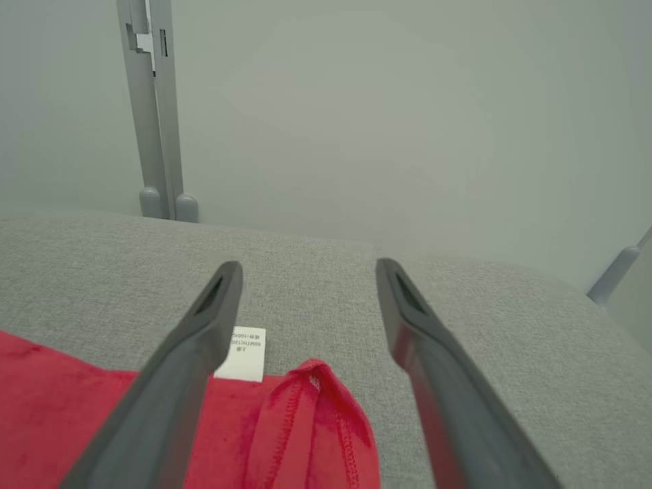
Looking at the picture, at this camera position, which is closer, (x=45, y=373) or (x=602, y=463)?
(x=45, y=373)

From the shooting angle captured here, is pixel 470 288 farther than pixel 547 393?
Yes

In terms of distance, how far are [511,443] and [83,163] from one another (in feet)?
2.378

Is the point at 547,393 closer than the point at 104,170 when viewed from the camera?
Yes

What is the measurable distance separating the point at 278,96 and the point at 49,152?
433 mm

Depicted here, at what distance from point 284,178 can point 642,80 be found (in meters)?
0.595

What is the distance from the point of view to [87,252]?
247 mm

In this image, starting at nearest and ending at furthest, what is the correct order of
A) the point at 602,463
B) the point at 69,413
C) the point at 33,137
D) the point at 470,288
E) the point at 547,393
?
the point at 69,413 → the point at 602,463 → the point at 547,393 → the point at 470,288 → the point at 33,137

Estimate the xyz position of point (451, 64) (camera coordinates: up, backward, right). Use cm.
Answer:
(27.1, -51.5, 18.8)

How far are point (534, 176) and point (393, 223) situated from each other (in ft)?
0.855

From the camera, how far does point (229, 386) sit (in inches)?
6.88

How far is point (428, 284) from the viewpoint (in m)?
0.306

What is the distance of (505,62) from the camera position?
0.517 m

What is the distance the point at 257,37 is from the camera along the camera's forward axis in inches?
18.69

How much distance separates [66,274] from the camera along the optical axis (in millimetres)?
222

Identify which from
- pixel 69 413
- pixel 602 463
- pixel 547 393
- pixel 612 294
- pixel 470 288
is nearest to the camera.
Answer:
pixel 69 413

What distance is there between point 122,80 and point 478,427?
0.638m

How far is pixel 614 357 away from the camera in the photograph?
0.278m

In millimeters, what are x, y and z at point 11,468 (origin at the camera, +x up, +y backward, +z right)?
(-87, -113, -121)

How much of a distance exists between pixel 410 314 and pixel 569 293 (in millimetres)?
348

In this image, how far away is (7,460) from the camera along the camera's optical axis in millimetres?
114

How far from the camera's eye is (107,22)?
456 mm

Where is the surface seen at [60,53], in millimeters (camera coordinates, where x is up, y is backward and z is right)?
(298, -469, -412)
